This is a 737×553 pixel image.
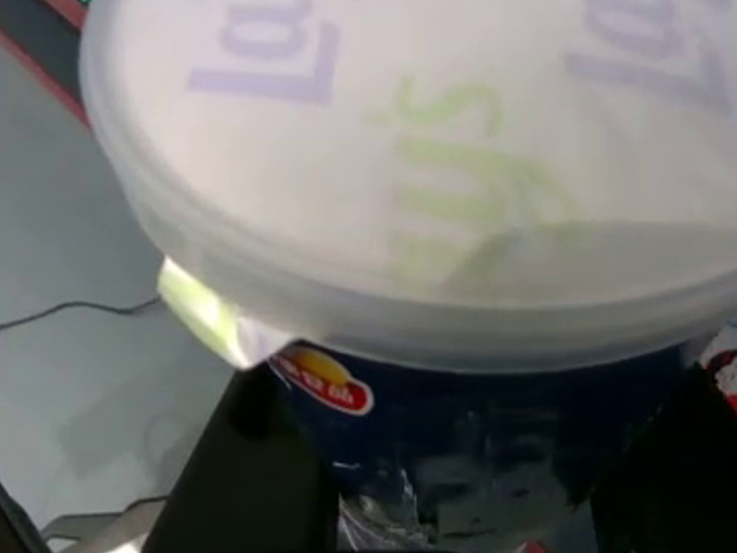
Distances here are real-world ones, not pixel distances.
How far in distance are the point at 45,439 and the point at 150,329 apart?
274mm

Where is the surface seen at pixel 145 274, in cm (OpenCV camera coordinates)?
(-45.6, -0.4, 139.9)

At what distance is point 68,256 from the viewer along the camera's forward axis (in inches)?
56.78

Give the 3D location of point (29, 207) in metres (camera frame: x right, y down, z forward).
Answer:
(-0.740, -0.152, 1.495)

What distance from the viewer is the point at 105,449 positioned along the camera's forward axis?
50.19 inches

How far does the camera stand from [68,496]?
4.088 ft

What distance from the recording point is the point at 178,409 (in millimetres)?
1286

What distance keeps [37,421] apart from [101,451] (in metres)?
0.149

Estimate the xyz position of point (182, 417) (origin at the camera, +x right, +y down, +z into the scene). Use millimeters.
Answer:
(-346, 263, 1277)

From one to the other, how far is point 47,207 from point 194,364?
517 millimetres

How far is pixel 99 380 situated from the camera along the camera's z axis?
4.373 feet

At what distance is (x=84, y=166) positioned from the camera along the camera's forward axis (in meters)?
1.523

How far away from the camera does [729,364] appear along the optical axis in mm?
660

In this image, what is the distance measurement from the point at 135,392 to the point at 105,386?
6.5 centimetres

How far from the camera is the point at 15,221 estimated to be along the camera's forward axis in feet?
4.871

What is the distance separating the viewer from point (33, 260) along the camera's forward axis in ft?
4.745
